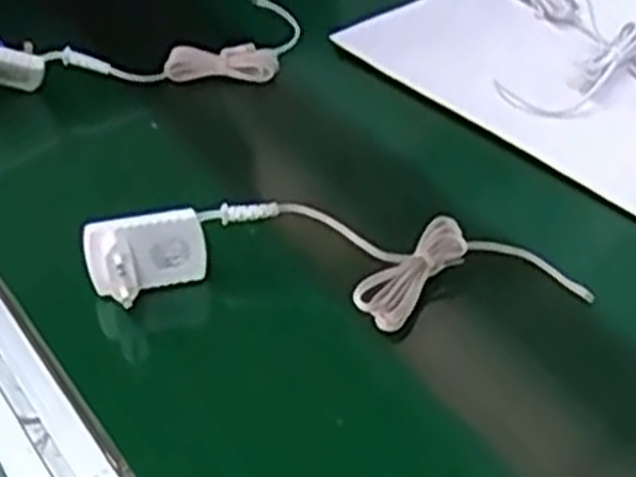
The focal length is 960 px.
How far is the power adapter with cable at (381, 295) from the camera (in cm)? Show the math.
Edge pixels: (83, 247), (587, 289)
True size ≈ 26.8 cm
Size in the image = √((587 − 83)² + (289 − 247)²) = 506 px
Distance = focal length × true size ÷ size in the image = 960 × 26.8 ÷ 506 = 50.8 cm
